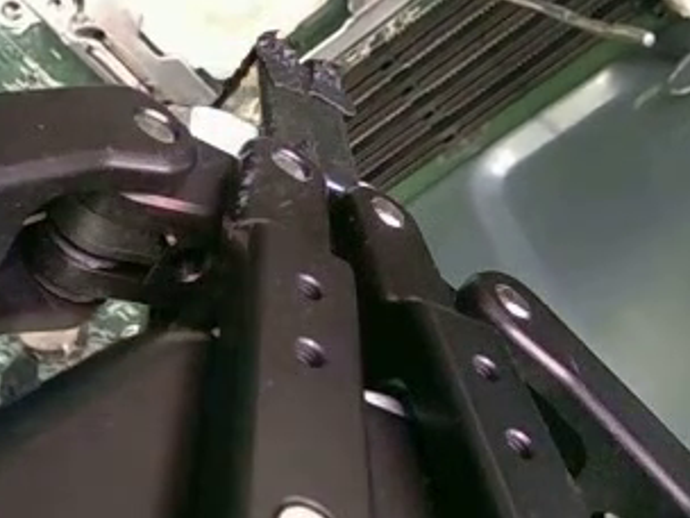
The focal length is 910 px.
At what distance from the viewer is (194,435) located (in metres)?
0.076

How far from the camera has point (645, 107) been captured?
24.7cm

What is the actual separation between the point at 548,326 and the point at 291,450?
59mm

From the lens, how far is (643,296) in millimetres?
211

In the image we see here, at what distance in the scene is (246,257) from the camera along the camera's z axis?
9.5 cm

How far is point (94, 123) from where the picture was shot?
10.2cm

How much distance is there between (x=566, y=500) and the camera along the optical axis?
3.36 inches

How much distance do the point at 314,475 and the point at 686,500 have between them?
0.050 meters

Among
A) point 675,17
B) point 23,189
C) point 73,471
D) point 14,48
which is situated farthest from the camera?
point 675,17

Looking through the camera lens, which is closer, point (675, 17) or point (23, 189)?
point (23, 189)

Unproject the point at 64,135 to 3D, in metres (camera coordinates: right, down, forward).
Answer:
(-0.031, -0.014, 0.097)

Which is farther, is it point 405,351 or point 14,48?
point 14,48

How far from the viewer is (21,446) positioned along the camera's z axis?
6.6 cm

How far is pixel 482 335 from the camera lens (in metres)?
0.105

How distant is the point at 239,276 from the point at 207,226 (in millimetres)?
22

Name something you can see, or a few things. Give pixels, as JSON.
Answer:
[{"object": "thin wire locking lever", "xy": [545, 7]}]

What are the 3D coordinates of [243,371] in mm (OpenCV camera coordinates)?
(-9, 9, 78)

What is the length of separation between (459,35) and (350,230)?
13.4 centimetres
